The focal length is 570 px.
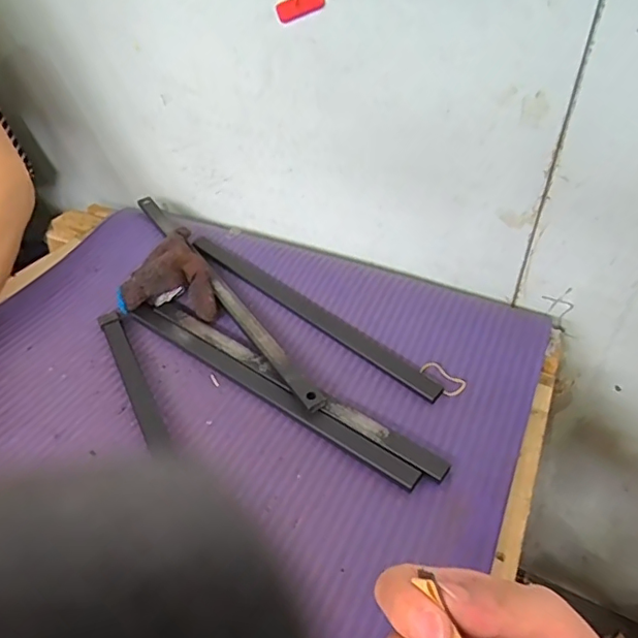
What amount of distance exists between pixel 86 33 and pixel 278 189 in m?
0.35

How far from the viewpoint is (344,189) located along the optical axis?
30.25 inches

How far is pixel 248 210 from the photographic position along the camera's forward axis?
0.87 metres

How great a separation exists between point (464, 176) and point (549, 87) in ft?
0.43

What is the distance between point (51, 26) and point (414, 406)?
76.0 centimetres

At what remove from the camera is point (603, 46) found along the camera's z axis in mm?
595

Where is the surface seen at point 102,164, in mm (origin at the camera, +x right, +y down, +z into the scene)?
(-362, -258, 959)

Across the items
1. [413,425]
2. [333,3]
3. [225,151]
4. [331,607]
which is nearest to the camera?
[331,607]

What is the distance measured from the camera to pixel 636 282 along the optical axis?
642 millimetres

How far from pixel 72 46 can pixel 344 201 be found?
1.543 feet

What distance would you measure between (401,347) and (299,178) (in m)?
0.30

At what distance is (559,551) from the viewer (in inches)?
37.09

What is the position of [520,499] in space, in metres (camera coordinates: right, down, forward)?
(0.179, 0.160, 0.510)

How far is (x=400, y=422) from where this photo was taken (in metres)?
0.56

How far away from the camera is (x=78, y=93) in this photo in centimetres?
89.3

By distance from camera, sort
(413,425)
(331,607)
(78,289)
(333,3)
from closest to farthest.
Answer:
(331,607)
(413,425)
(333,3)
(78,289)

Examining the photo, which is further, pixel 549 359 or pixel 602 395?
pixel 602 395

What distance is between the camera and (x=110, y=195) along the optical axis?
0.99 metres

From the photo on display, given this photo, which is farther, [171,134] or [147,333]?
[171,134]

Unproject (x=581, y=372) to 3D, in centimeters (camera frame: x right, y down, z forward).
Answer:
(33.8, 6.8, 73.8)

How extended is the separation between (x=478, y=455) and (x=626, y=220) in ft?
0.97

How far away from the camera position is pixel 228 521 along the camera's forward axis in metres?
0.48

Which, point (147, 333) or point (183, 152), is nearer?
point (147, 333)
